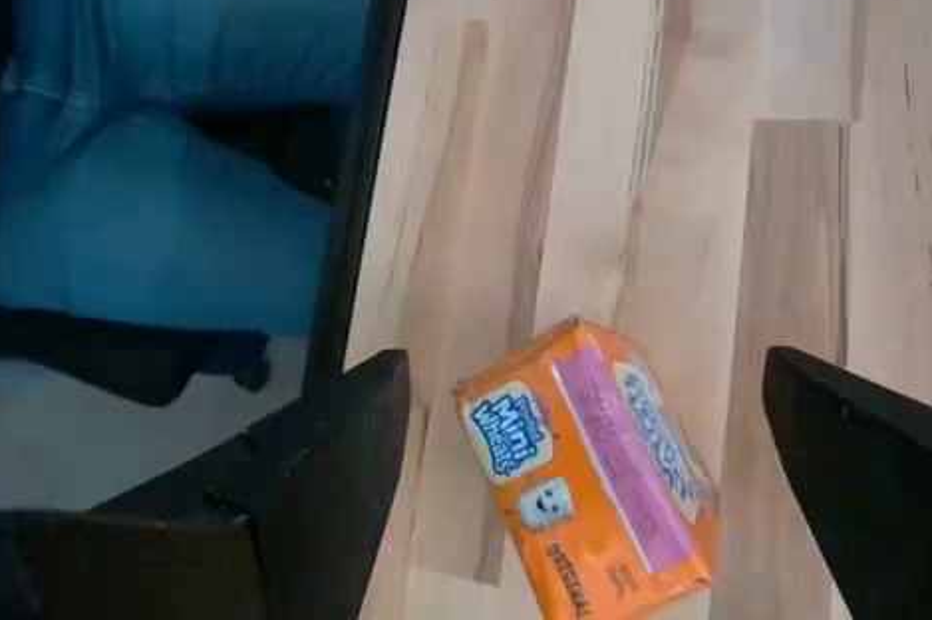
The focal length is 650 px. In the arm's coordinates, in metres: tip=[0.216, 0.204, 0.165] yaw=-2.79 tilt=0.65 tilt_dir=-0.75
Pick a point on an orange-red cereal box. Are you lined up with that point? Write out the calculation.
Orange-red cereal box: pixel (589, 460)
Where the gripper would land if lowered straight down: (692, 390)
Offset right in the picture ≈ -0.014 m
Offset up in the picture ≈ -0.019 m
Picture right, in the arm's axes = (cos(yaw), sin(yaw)) = (cos(-2.79), sin(-2.79)) = (-0.939, -0.344)
Picture up, in the arm's axes = (-sin(yaw), cos(yaw)) = (0.344, -0.939)
Move = offset right × picture right + offset up × picture up = -0.014 × (-0.939, -0.344) + (-0.019) × (0.344, -0.939) = (0.007, 0.023) m
Target = tip + move = (0.216, 0.204) + (0.007, 0.023) = (0.223, 0.227) m
Length of the move = √(0.007² + 0.023²) = 0.024 m
Lined up (within 0.02 m)? 0.024 ≥ 0.02, so no
